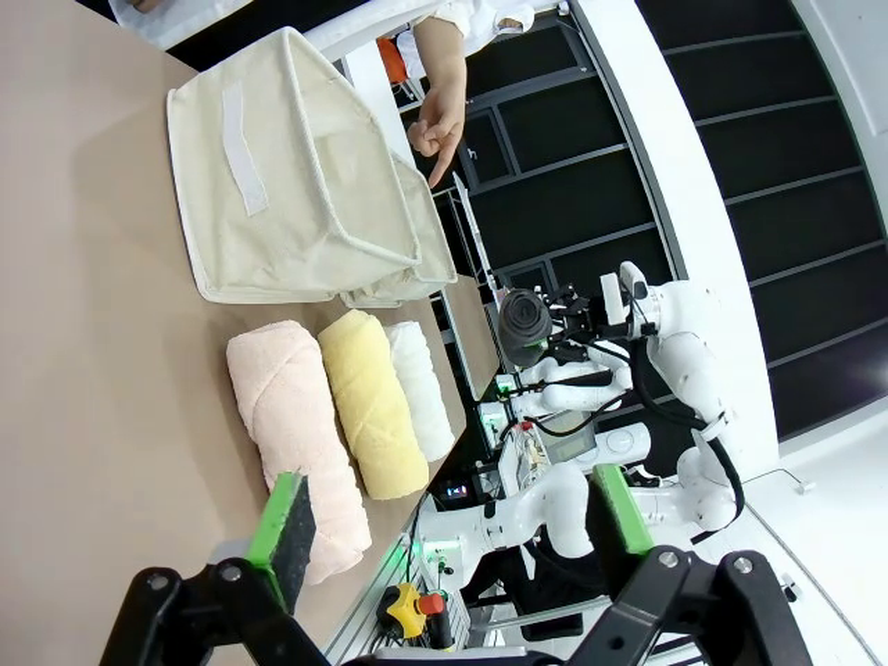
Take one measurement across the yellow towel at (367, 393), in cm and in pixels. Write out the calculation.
Physical size: about 21.6 cm
Edges: (343, 316), (401, 496)
Apparent size = sqrt((401 - 343)^2 + (496 - 316)^2) = 189 px
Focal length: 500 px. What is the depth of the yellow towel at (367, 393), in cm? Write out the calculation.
Depth = focal length * physical size / apparent size = 500 * 21.6 / 189 = 57.1 cm
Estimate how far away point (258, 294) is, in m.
0.456
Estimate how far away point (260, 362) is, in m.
0.373
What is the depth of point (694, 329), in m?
0.778
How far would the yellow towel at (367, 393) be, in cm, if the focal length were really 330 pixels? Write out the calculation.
Depth = focal length * physical size / apparent size = 330 * 21.6 / 189 = 37.7 cm
